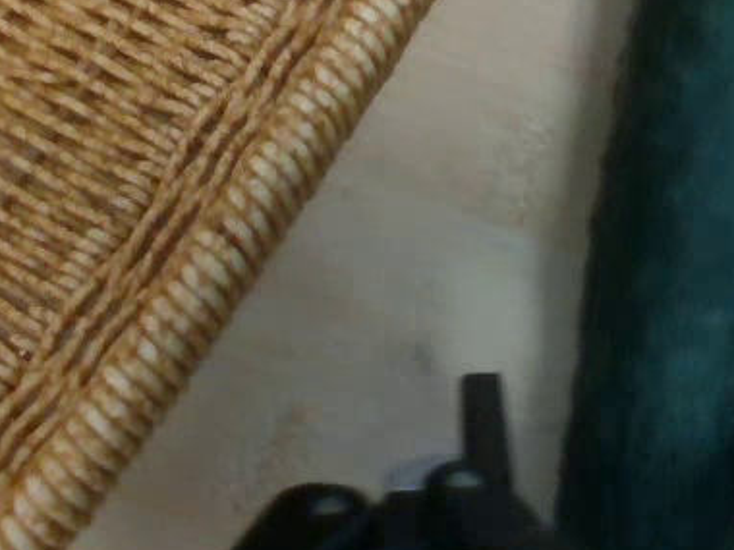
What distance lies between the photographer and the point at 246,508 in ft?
0.73

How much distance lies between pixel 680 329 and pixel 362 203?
82 mm

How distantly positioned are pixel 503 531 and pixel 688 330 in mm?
62

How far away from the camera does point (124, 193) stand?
237mm

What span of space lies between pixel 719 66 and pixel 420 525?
8.8 centimetres

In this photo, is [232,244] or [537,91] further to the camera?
[537,91]

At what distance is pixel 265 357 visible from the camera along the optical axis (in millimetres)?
230

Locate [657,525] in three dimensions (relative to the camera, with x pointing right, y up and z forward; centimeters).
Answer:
(4.6, -4.0, 18.3)

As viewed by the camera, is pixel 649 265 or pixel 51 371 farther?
pixel 51 371

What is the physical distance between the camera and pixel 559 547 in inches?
4.72

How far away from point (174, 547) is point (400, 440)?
0.153 ft

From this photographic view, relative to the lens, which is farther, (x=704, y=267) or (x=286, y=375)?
(x=286, y=375)

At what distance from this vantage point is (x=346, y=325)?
0.755ft

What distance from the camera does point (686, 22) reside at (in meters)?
0.18

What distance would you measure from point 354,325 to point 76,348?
0.05m

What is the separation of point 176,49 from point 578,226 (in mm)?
90

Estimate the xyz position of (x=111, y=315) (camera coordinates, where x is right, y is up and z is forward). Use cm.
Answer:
(-4.9, -0.8, 22.7)

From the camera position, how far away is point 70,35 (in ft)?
0.82

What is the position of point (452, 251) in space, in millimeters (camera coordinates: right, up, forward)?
(17, 5, 232)

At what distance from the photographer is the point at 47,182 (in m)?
0.24

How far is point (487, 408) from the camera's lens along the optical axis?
0.564ft
